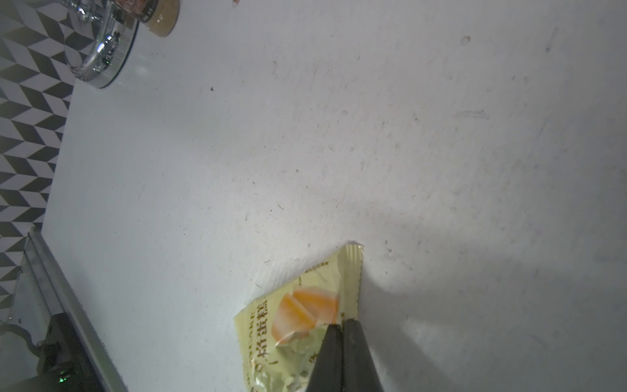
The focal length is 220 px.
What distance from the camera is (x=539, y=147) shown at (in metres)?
0.083

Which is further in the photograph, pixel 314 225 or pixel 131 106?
pixel 131 106

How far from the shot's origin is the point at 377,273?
4.12 inches

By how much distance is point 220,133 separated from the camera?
162 mm

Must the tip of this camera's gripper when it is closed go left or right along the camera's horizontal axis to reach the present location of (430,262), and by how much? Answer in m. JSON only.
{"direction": "right", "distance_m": 0.041}

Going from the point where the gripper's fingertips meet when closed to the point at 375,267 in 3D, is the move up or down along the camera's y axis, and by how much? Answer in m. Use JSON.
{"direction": "up", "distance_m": 0.022}

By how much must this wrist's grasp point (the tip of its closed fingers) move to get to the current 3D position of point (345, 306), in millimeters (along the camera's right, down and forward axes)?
(4, -8, 4)

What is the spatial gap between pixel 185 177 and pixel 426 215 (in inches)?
6.94

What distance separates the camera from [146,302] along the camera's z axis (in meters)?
0.184

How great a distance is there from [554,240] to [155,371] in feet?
0.847

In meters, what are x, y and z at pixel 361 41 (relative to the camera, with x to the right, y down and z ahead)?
(0.020, -0.083, 0.120)

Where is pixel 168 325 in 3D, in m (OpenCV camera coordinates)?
(-0.120, 0.087, 0.167)

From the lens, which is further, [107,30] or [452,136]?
[107,30]

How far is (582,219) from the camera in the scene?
7.6 cm

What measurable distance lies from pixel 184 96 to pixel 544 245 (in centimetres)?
25.0

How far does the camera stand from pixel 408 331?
9.7cm

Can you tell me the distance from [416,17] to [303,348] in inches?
6.14

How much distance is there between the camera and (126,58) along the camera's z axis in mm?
247

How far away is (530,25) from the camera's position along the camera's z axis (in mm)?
88

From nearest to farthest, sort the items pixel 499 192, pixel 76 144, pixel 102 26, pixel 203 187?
1. pixel 499 192
2. pixel 203 187
3. pixel 102 26
4. pixel 76 144

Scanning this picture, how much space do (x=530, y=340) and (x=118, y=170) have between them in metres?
0.336

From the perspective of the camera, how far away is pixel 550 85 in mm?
84

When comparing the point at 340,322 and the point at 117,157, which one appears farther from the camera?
the point at 117,157

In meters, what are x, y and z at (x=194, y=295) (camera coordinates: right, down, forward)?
(-0.093, 0.061, 0.156)

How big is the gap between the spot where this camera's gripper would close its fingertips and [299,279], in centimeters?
2.8

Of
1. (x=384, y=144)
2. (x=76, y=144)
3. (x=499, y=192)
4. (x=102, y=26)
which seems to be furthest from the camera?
(x=76, y=144)

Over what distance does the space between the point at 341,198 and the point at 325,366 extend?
0.229 feet
